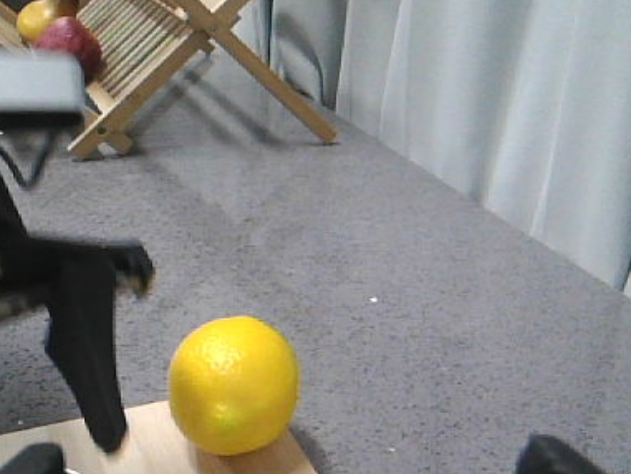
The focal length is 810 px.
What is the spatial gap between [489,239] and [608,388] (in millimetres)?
220

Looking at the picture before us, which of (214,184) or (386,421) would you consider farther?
(214,184)

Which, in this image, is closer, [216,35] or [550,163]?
[550,163]

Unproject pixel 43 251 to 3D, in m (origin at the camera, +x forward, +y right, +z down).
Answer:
(0.319, -0.107, 0.006)

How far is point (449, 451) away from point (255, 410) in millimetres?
134

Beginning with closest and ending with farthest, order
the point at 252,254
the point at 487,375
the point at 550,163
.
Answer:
the point at 487,375 → the point at 252,254 → the point at 550,163

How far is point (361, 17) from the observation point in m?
0.930

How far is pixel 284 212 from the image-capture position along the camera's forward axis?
0.732 m

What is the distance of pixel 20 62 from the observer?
275 millimetres

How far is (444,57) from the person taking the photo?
0.802 m

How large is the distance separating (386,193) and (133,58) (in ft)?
1.080

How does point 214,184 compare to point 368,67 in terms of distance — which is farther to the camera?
point 368,67

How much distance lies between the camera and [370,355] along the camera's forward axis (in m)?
0.530

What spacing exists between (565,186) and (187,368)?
0.417 meters

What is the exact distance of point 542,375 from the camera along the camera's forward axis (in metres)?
0.525

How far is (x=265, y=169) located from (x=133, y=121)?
0.204 m

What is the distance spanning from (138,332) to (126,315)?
0.079 ft

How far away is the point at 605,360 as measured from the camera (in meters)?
0.544

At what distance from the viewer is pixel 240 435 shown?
36.9 cm

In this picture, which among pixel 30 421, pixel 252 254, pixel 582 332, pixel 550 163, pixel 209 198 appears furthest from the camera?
pixel 209 198

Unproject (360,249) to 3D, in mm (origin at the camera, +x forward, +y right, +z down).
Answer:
(675, 37, 10)

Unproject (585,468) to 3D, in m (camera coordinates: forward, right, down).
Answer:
(0.102, 0.034, 0.029)

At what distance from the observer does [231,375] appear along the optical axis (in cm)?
36.8
